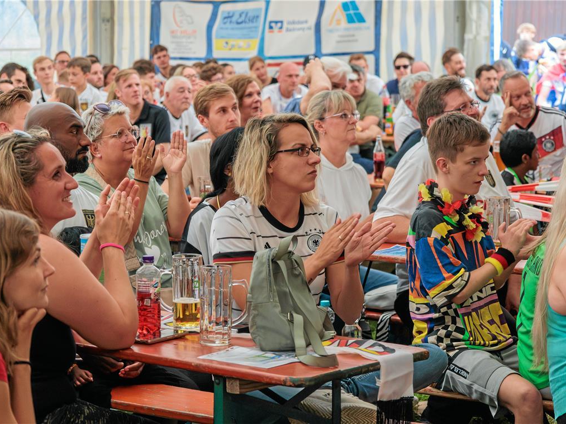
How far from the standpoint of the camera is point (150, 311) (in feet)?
8.20

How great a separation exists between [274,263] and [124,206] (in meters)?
0.51

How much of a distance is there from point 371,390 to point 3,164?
148 cm

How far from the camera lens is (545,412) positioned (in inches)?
108

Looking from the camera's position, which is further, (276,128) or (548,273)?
(276,128)

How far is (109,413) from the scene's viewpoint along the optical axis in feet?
7.65

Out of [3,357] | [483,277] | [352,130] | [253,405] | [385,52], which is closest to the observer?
[3,357]

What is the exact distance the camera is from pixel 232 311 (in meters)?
2.69

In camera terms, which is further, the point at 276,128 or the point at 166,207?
the point at 166,207

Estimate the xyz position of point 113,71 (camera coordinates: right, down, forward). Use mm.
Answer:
(-2399, -1991, 11270)

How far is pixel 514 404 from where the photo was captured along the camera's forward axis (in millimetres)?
2696

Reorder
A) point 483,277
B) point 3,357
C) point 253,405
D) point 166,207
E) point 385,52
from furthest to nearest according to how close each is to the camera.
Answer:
point 385,52, point 166,207, point 483,277, point 253,405, point 3,357

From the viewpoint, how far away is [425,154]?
13.5ft

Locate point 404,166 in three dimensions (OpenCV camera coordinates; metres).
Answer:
(0.63, -0.24, 4.14)

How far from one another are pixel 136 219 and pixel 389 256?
1154 millimetres

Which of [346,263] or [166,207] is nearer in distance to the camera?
[346,263]

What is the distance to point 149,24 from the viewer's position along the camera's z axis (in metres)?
13.6

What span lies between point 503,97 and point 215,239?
4100mm

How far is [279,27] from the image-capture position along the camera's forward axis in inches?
504

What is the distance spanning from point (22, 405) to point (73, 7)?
42.9 ft

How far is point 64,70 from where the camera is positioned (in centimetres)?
985

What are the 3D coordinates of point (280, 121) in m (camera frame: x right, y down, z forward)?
(-0.01, -0.36, 3.16)

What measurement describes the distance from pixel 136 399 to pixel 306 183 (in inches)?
41.0
